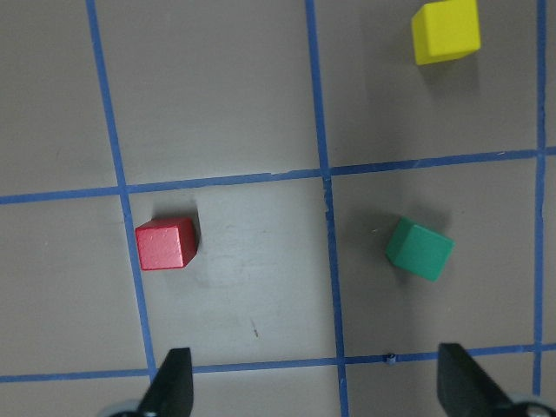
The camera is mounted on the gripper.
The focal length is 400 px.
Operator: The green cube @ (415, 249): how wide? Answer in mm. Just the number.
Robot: 61
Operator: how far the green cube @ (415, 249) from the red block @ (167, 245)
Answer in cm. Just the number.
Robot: 26.7
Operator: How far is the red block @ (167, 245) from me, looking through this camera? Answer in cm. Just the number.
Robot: 43.5
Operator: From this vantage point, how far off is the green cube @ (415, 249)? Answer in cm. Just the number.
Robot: 43.0
